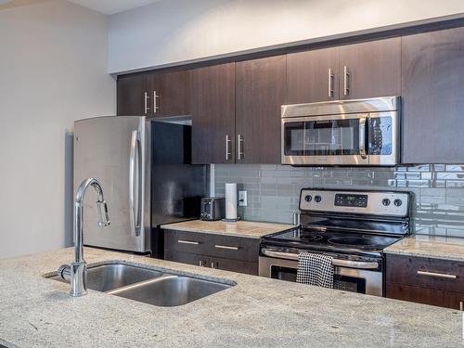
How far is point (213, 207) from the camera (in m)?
3.547
